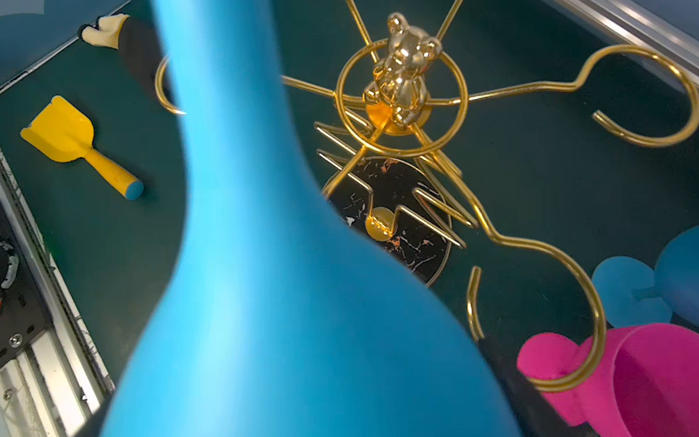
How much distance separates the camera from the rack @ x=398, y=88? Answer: 18.6 cm
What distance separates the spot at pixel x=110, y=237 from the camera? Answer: 48.9 cm
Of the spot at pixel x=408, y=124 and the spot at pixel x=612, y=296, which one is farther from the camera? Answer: the spot at pixel x=612, y=296
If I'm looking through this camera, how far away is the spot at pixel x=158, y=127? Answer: 52.1 cm
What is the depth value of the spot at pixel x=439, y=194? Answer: 46.1 cm
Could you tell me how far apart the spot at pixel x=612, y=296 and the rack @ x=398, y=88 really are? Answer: 39.7 cm
